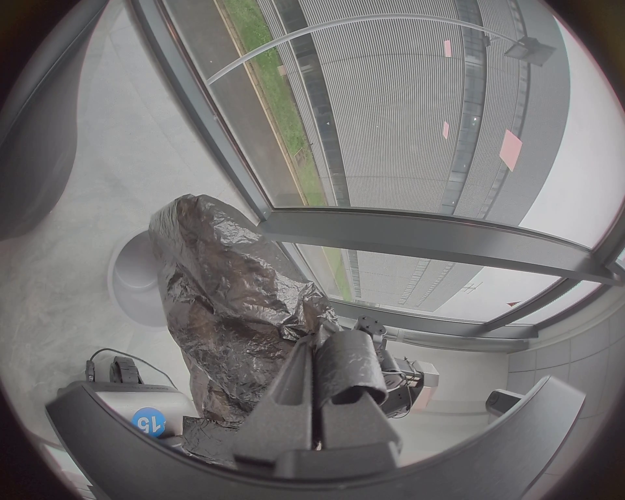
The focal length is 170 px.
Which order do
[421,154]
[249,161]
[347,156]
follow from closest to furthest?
1. [421,154]
2. [347,156]
3. [249,161]

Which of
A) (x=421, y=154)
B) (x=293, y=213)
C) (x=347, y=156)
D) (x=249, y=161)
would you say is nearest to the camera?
(x=421, y=154)

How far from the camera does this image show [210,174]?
0.560m

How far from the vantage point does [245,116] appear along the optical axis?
47.8 centimetres

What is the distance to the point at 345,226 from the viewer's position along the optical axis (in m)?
0.683

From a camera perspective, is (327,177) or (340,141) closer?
(340,141)

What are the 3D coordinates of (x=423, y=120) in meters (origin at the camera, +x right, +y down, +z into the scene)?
(0.305, -0.359, 0.340)

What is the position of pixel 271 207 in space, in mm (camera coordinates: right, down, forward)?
(-214, -229, 861)

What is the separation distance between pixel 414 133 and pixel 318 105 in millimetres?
292

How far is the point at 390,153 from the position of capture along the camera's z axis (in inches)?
18.30

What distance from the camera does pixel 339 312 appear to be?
76.24 inches

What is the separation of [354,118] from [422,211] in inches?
17.11

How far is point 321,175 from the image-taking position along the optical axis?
63.1cm

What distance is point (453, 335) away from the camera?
141.6 cm

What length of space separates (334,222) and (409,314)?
160.3 centimetres

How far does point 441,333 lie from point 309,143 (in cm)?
213.9

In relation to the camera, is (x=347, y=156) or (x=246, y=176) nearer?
(x=347, y=156)

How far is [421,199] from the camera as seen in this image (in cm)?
55.9

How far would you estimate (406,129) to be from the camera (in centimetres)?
38.0

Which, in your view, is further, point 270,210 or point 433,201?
point 270,210

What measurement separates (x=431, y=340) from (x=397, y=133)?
2197mm

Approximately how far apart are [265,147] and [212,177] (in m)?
0.240

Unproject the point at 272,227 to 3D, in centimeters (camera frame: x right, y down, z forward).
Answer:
(-19.5, -11.7, 80.7)
